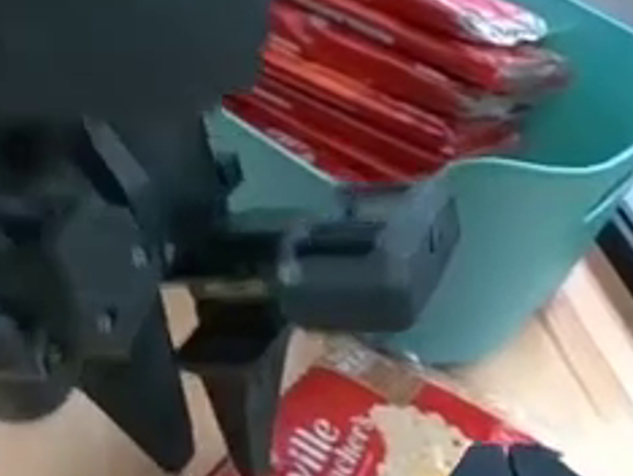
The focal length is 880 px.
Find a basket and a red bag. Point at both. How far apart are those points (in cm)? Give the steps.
Basket: pixel (536, 201), depth ≈ 31.8 cm
Red bag: pixel (526, 68), depth ≈ 39.6 cm
Offset in the image plane ≈ 7.1 cm
Depth offset = 39.6 - 31.8 = 7.8 cm
Straight-line distance = √(offset in the image plane² + depth offset²) = √(7.1² + 7.8²) = 10.5 cm
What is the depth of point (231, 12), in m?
0.16
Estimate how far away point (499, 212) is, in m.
0.32
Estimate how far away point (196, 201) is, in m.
0.24
